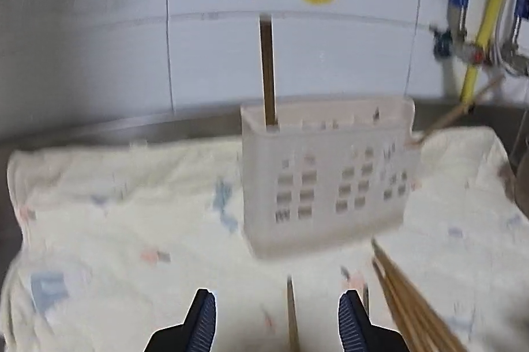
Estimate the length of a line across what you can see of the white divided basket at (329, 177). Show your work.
Actual size: about 15.0 cm
Edges: (328, 100), (334, 244)
Apparent size = sqrt((334 - 328)^2 + (244 - 100)^2) = 144 px
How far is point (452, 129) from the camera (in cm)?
51.6
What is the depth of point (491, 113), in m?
0.529
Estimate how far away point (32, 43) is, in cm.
29.3
